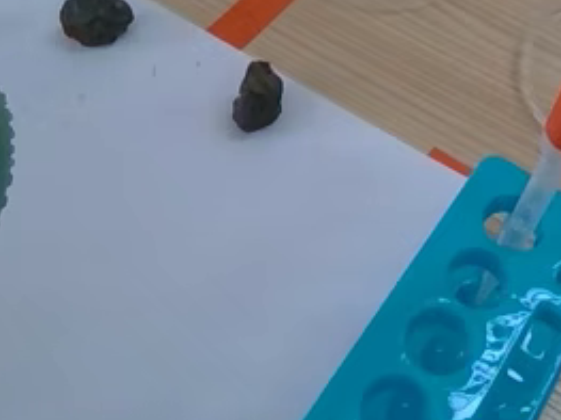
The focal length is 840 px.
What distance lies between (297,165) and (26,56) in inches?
5.03

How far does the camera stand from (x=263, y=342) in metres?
0.30

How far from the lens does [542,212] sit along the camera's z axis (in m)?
0.22

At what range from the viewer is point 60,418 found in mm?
292

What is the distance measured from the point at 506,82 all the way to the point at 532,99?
1.4 cm

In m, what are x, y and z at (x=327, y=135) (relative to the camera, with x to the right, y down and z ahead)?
(0.020, -0.031, 0.346)

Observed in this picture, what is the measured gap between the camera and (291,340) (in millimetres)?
303

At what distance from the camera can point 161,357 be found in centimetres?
30.1

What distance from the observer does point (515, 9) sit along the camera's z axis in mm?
382

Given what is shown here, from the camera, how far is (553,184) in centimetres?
20.1

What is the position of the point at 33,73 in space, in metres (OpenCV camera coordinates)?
(-0.103, -0.058, 0.364)

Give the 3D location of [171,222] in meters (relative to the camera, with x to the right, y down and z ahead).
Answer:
(-0.040, 0.004, 0.327)

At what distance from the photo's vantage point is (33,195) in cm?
33.4

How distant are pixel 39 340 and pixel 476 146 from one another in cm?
18.0

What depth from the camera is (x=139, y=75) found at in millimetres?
363

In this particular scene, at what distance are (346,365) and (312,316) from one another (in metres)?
0.08

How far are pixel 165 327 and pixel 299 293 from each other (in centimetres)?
4.8
